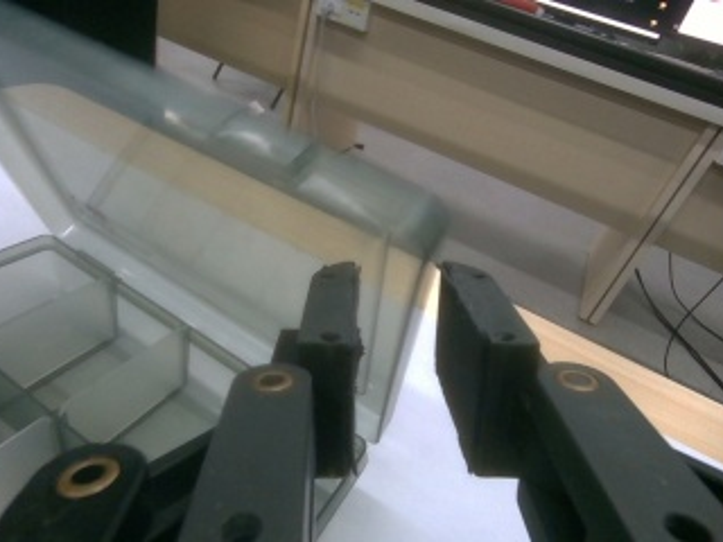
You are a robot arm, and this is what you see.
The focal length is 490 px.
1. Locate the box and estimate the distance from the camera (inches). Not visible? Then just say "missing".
(x=12, y=328), 7.9 inches
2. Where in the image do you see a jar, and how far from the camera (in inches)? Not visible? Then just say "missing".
missing
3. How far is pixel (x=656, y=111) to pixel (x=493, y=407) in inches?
58.8 inches
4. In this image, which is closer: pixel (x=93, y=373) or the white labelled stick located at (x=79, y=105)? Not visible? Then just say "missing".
missing
